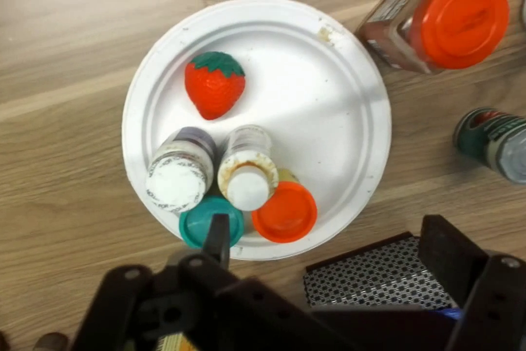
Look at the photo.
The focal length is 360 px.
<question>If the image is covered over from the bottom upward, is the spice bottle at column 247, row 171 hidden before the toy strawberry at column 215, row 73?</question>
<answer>yes</answer>
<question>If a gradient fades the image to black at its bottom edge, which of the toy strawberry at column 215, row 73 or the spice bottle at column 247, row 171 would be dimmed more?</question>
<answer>the spice bottle</answer>
